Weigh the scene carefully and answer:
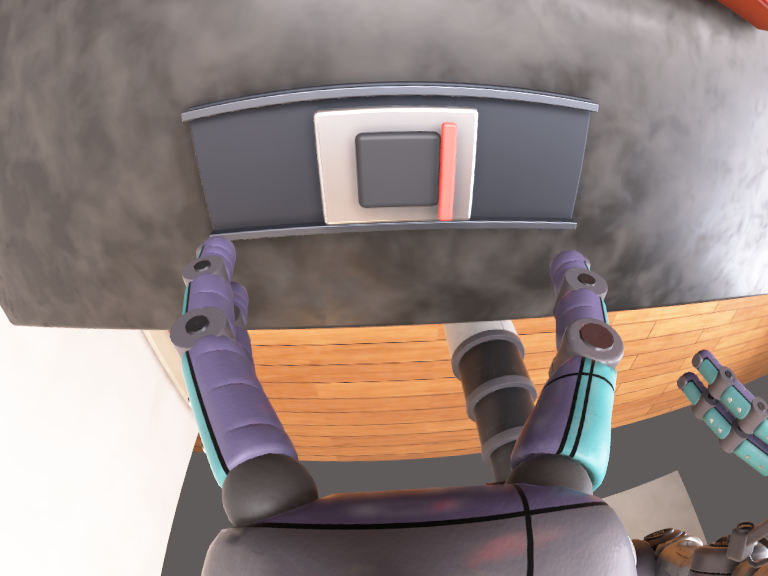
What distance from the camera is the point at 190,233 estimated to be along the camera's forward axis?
237 mm

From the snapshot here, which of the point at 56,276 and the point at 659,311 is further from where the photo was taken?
the point at 659,311

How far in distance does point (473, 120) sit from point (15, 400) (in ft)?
3.988

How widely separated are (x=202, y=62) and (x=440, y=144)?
156 mm

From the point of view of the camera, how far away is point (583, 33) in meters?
0.158

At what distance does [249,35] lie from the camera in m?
0.161

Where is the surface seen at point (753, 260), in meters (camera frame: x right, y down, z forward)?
(0.460, -0.034, 0.264)

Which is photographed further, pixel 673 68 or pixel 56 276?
pixel 56 276

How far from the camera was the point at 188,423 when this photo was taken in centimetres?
155.4

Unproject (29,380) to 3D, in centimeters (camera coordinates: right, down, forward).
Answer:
(-103.3, 27.0, 62.7)

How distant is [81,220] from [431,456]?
2.310 m

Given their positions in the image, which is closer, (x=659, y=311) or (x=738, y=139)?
(x=738, y=139)

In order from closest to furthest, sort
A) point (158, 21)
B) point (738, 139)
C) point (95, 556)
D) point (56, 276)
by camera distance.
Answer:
point (158, 21), point (738, 139), point (56, 276), point (95, 556)

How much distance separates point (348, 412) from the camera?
1783mm

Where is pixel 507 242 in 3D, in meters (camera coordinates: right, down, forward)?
(0.092, -0.034, 0.251)

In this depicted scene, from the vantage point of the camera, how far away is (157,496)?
3.774 ft

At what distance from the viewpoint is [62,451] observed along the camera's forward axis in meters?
0.700

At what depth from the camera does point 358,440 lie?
196.6 centimetres

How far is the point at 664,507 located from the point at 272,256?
567.5 cm

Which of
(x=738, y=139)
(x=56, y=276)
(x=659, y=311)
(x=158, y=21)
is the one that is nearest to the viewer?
(x=158, y=21)

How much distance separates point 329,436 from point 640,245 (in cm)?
199.0

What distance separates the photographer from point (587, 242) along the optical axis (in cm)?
25.1

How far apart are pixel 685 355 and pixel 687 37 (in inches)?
96.52
